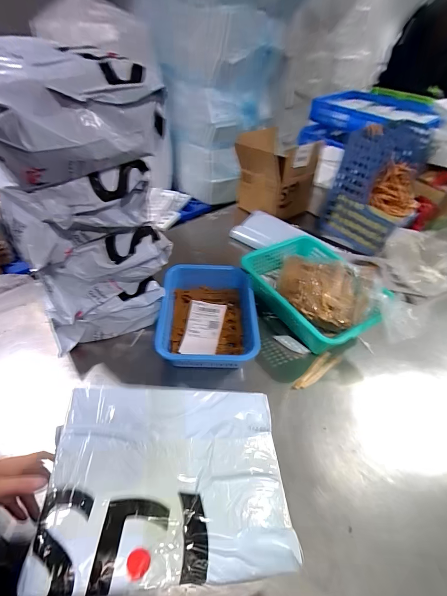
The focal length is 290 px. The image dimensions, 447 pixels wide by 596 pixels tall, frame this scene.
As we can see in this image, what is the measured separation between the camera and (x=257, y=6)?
157.9 cm

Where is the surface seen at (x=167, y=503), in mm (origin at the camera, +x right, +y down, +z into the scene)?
(-72, 261, 350)

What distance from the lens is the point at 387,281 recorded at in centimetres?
89.5

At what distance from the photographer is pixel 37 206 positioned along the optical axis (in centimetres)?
47.4

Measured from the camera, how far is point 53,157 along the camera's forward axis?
16.91 inches

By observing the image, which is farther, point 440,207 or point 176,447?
point 440,207

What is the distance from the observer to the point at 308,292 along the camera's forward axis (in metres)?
0.733

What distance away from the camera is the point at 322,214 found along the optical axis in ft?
3.770

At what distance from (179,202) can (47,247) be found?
200.2 centimetres

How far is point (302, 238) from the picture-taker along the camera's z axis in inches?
35.38

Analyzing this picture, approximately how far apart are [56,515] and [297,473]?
0.401 meters

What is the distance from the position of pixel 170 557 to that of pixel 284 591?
22.7 cm

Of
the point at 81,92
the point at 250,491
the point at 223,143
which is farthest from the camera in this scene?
the point at 223,143

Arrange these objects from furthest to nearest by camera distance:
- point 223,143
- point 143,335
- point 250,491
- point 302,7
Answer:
point 223,143
point 302,7
point 143,335
point 250,491

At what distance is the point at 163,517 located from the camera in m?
0.339

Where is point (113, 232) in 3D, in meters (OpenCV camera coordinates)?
(-0.219, -0.127, 0.580)

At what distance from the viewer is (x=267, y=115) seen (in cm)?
241.6

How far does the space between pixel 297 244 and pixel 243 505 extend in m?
0.705

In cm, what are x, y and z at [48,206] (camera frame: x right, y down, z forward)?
(-29.1, -15.0, 48.4)

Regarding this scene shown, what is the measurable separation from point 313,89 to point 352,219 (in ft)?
6.357

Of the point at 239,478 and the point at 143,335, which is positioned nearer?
the point at 239,478

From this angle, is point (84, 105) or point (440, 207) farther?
point (440, 207)

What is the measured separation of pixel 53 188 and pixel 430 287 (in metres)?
0.949
